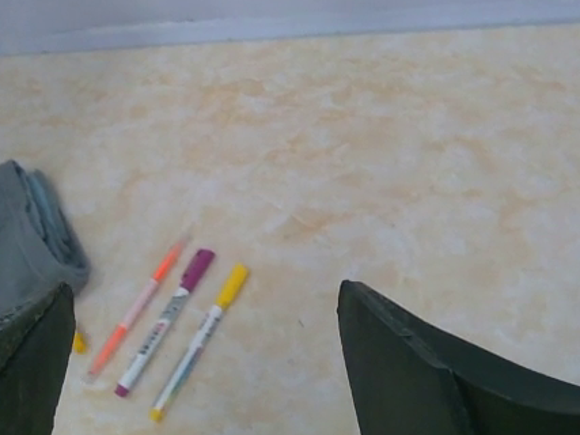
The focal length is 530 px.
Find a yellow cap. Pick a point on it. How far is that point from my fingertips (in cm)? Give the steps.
Where the fingertips would meet: pixel (207, 301), depth ≈ 14.9 cm
Yellow cap: pixel (238, 277), depth ≈ 43.6 cm
Ahead = object depth - fingertip depth = 43.6 - 14.9 = 28.7 cm
Right of the fingertips ≈ 1.8 cm
Down from the fingertips ≈ 2.0 cm
Straight-line distance = sqrt(ahead^2 + right^2 + down^2) = sqrt(28.7^2 + 1.8^2 + 2.0^2) = 28.8 cm
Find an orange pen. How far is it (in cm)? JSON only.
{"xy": [114, 340], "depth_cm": 44.2}
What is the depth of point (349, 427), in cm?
35.4
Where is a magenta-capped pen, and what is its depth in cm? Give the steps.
Position in the image: (196, 271)
Edge pixels: (119, 394), (207, 250)
Span in pixels = sqrt((207 - 119)^2 + (394 - 250)^2) = 169 px
Real span ≈ 13.7 cm
Depth = focal length * real span / span in pixels = 530 * 13.7 / 169 = 43.0 cm
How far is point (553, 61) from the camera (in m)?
0.476
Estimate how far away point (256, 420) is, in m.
0.375
